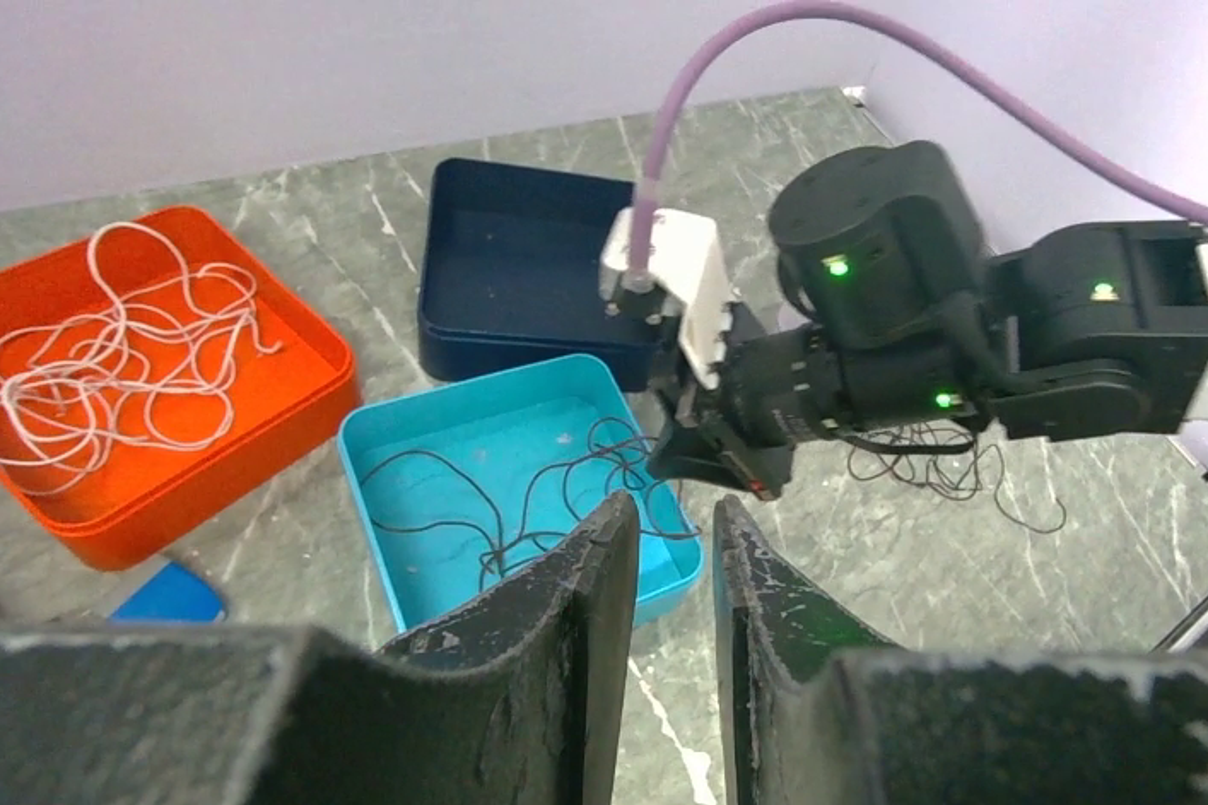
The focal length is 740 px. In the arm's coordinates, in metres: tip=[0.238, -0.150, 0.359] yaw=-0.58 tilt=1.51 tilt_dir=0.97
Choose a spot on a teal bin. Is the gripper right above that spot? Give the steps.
Teal bin: pixel (503, 423)
Going straight down, the gripper lands at: (525, 781)
Gap right in the image ≈ -0.051 m
Gap up in the image ≈ 0.237 m
Image right, in the arm's axes = (cos(yaw), sin(yaw)) = (cos(-0.58), sin(-0.58)) = (0.836, -0.548)
Image up, in the arm's axes = (-sin(yaw), cos(yaw)) = (0.548, 0.836)
Move = gap right × image right + gap up × image up = -0.051 × (0.836, -0.548) + 0.237 × (0.548, 0.836) = (0.087, 0.226) m
Target = tip + move = (0.238, -0.150) + (0.087, 0.226) = (0.325, 0.076) m
Length of the move = √(0.087² + 0.226²) = 0.242 m
Lined up (within 0.02 m)? 0.242 ≥ 0.02, so no
